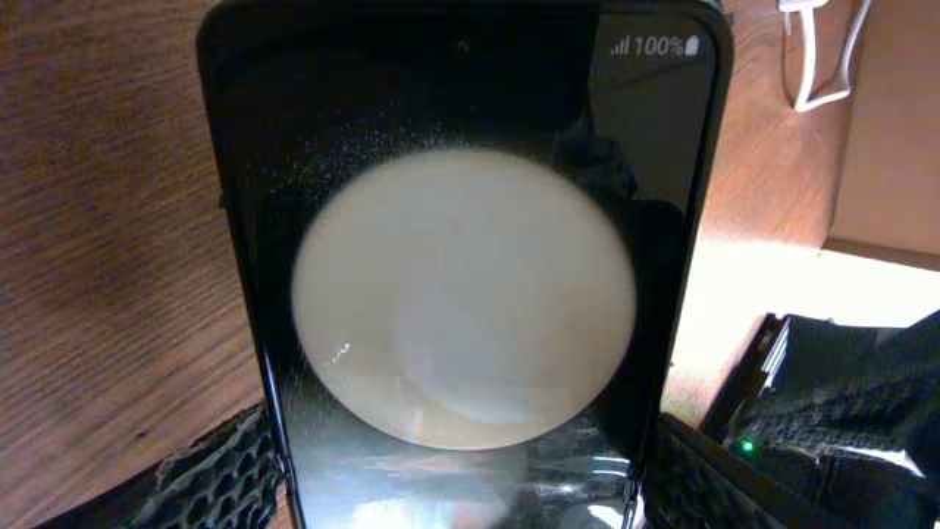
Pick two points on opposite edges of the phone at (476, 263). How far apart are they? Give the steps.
Physical size ≈ 7.2 cm
Edge pixels: (238, 263), (688, 263)
Size in pixels = 688 - 238 = 450 px
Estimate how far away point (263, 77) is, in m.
0.067
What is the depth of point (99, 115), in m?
0.092
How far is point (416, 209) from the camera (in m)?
0.073
